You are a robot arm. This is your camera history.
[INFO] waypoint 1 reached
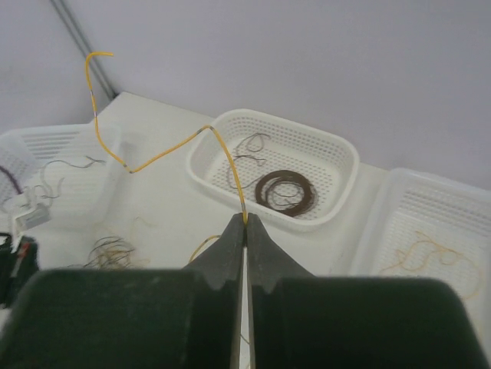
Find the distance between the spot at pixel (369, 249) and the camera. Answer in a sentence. Along the camera's viewing axis, the spot at pixel (369, 249) is 0.546 metres out.
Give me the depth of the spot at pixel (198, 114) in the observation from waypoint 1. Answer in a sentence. The spot at pixel (198, 114) in the observation from waypoint 1 has a depth from the camera of 0.888 metres.
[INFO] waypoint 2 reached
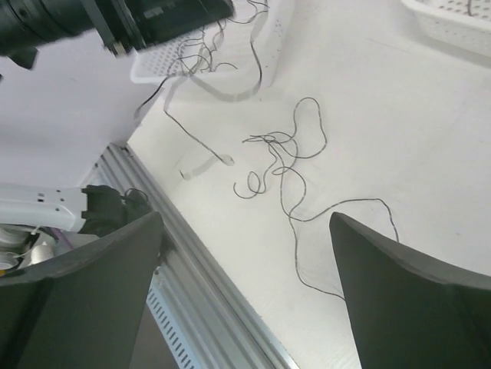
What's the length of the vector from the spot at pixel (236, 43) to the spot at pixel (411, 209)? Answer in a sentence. From the spot at pixel (236, 43) to the spot at pixel (411, 209) it is 0.495 metres.
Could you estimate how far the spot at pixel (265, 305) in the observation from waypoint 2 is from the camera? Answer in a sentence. From the lens, the spot at pixel (265, 305) in the observation from waypoint 2 is about 0.445 metres away.
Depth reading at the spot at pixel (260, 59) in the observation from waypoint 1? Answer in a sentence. Along the camera's viewing axis, the spot at pixel (260, 59) in the observation from waypoint 1 is 0.634 metres out.
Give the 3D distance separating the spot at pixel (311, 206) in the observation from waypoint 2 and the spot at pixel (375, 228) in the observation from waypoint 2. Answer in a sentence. The distance of the spot at pixel (311, 206) in the observation from waypoint 2 from the spot at pixel (375, 228) in the observation from waypoint 2 is about 0.097 metres.
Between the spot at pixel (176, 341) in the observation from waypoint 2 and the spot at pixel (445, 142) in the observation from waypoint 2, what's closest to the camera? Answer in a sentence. Depth-wise, of the spot at pixel (176, 341) in the observation from waypoint 2 and the spot at pixel (445, 142) in the observation from waypoint 2, the nearer is the spot at pixel (445, 142) in the observation from waypoint 2.
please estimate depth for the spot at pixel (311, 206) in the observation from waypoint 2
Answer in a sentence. The depth at the spot at pixel (311, 206) in the observation from waypoint 2 is 0.453 metres.
